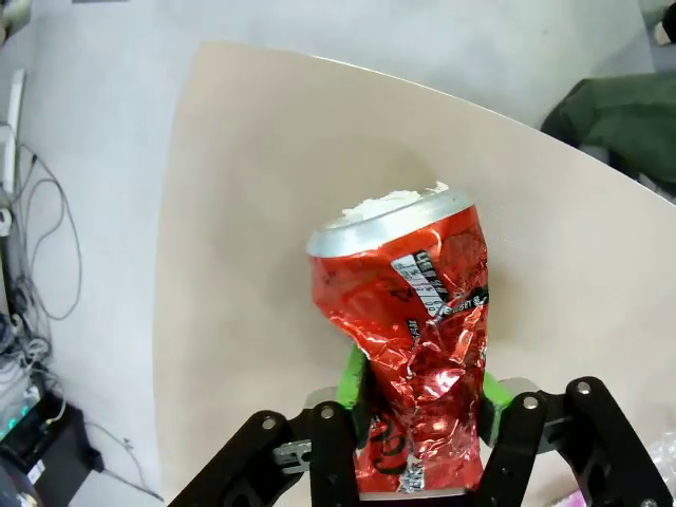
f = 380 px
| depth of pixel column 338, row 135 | 5.1 inches |
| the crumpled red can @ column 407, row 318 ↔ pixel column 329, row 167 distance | 2.4 inches |
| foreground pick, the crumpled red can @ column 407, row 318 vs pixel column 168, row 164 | the crumpled red can @ column 407, row 318 |
